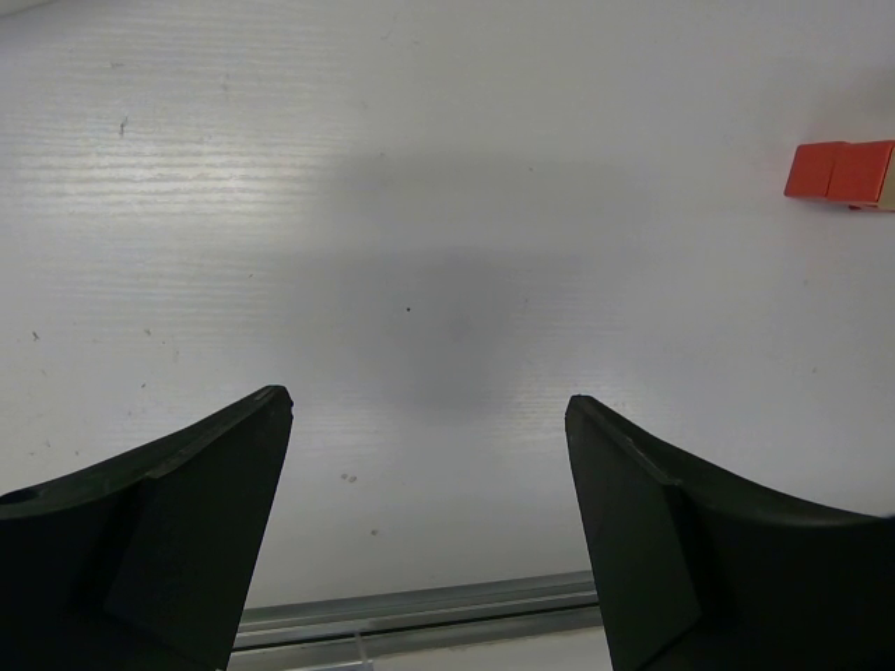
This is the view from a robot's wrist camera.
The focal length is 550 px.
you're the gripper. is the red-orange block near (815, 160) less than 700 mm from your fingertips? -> Yes
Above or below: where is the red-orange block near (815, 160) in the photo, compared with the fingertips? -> Above
